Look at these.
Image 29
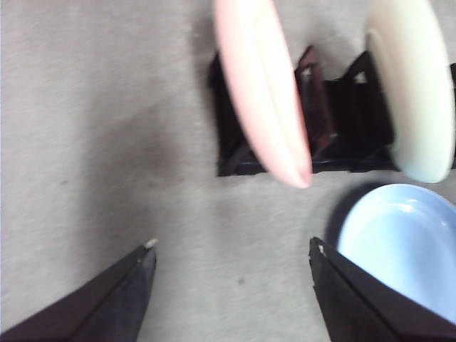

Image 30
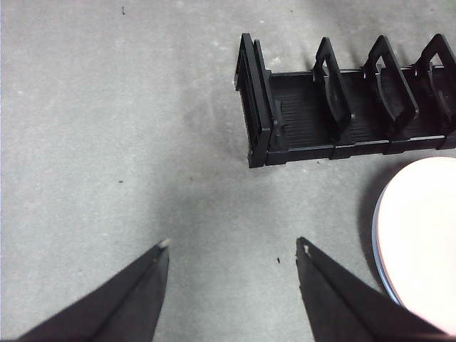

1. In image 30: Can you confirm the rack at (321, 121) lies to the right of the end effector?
yes
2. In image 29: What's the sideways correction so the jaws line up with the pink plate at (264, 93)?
right: 0.7 in
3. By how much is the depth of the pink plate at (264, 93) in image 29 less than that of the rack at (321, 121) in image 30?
7.1 in
